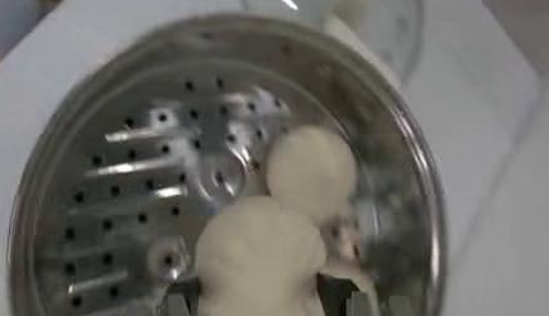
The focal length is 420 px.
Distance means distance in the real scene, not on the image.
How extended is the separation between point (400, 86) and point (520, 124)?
25.6 centimetres

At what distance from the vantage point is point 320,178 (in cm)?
32.6

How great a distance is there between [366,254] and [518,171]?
450mm

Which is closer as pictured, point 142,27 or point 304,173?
point 304,173

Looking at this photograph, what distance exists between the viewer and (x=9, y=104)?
0.393 metres

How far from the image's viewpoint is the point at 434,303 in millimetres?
308

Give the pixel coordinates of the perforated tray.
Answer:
(138, 225)

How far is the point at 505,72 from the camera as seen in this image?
2.360 ft

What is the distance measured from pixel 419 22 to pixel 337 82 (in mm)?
379

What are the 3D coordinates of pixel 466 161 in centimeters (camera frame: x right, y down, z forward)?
(29.0, 0.6, 65.8)

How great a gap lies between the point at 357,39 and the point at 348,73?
0.285m

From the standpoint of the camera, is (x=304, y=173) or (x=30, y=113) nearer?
(x=304, y=173)

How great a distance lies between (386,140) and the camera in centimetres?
33.7

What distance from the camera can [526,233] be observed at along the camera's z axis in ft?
1.910

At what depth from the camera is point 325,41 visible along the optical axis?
31.9 centimetres

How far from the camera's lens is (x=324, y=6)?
57.7 centimetres

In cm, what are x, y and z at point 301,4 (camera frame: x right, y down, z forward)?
(3.4, -19.7, 56.0)

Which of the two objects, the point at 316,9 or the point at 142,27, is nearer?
the point at 142,27
